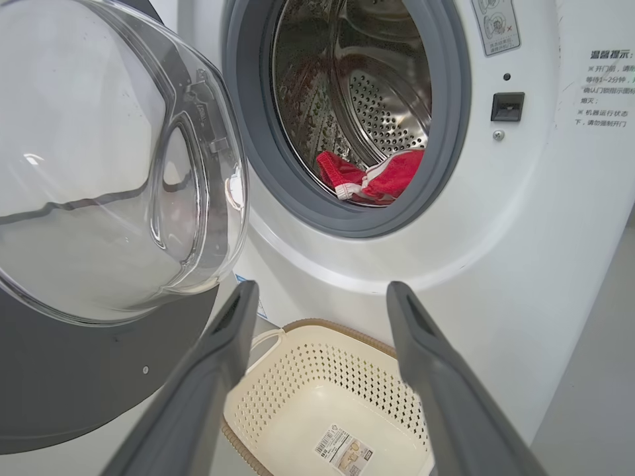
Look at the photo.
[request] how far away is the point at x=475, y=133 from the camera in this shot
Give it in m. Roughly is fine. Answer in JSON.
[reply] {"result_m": 0.29}
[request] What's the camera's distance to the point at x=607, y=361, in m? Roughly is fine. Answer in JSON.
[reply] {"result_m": 0.55}
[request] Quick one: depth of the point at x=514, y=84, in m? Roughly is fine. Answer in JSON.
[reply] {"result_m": 0.26}
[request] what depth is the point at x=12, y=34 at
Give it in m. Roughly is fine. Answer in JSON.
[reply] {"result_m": 0.19}
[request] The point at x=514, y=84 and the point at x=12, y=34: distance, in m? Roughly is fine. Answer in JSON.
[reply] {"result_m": 0.34}
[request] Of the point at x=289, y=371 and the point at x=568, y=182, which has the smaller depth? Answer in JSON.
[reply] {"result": "point at x=568, y=182"}
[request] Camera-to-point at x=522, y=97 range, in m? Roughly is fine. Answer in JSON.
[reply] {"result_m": 0.26}
